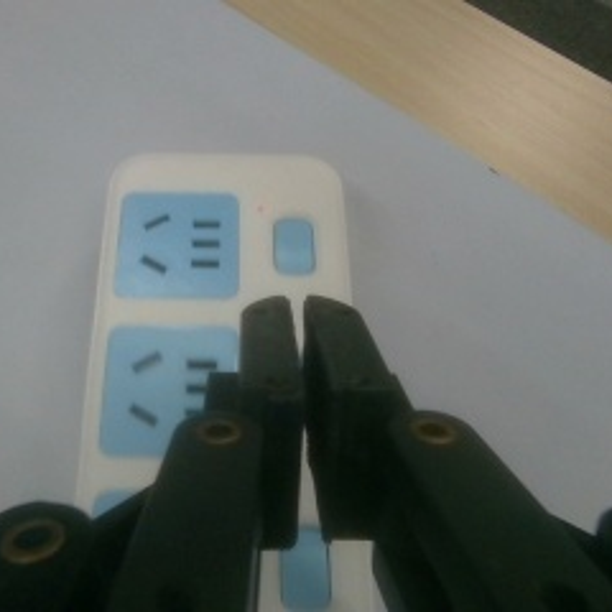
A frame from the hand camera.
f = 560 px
Q1. Suppose you trimmed away the left half of the picture. Would most of the wooden strip located at <534, 116> remain?
A1. yes

Q2. If the wooden strip located at <534, 116> slid sideways at a constant speed, which way, left or right, would get it out of the photo sooner?
A2. right

